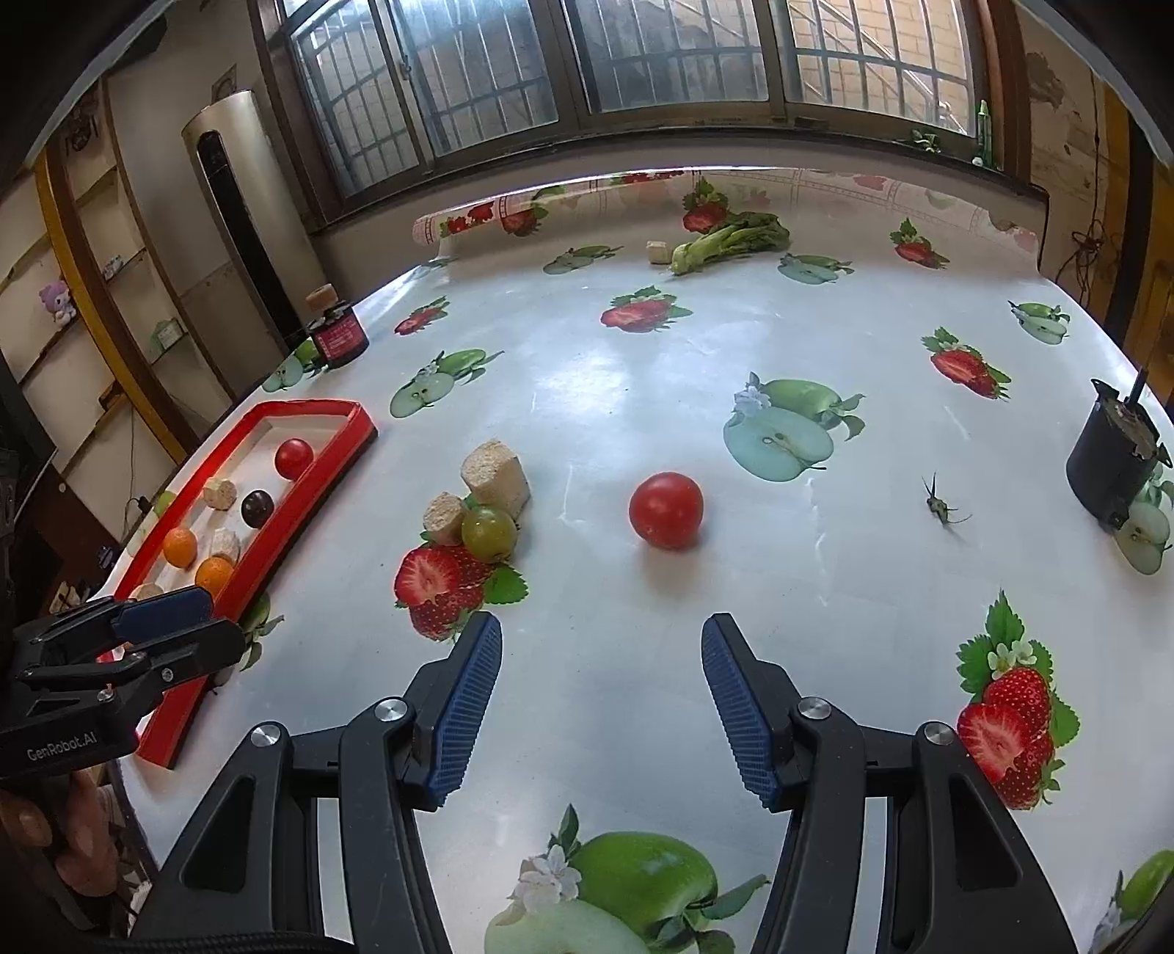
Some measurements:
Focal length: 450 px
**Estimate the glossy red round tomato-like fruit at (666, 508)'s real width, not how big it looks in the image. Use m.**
0.031

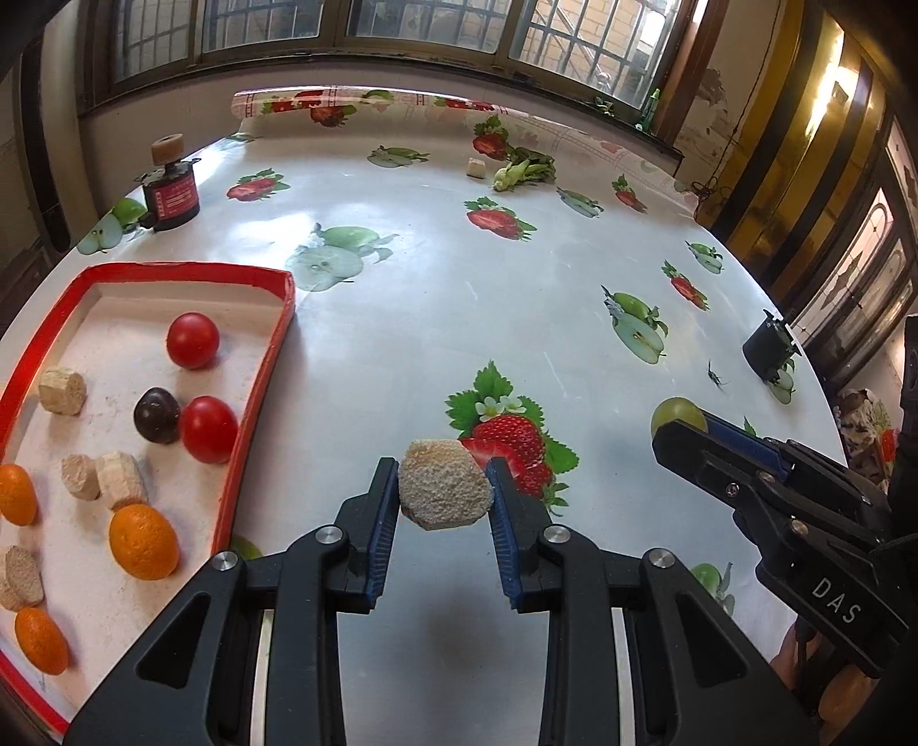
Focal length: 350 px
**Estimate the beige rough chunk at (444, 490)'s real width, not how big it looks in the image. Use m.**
0.027

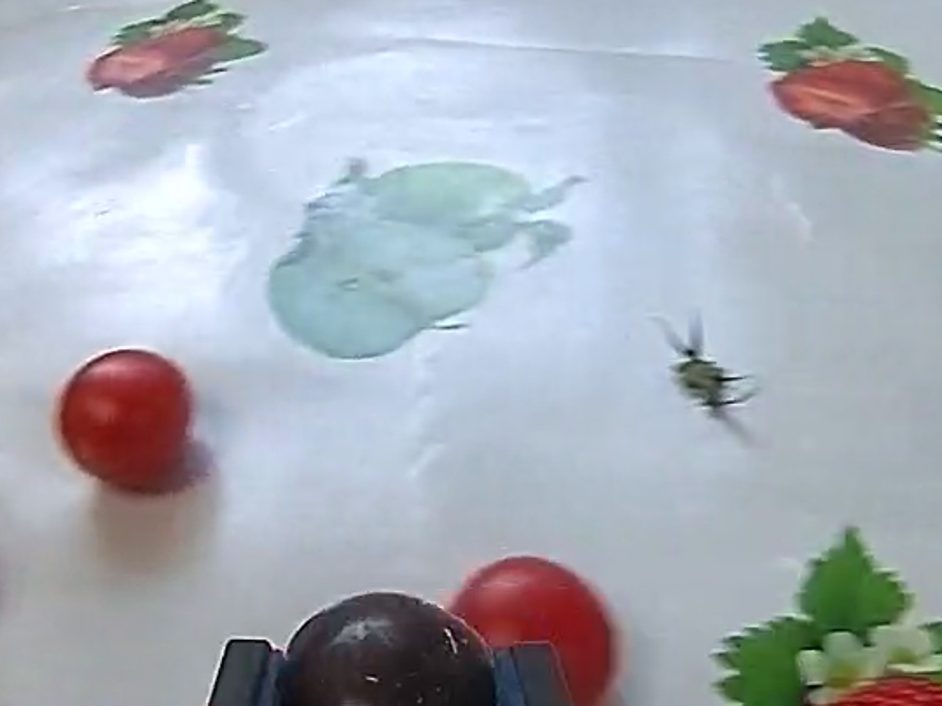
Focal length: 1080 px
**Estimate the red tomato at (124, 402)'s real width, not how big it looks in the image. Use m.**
0.031

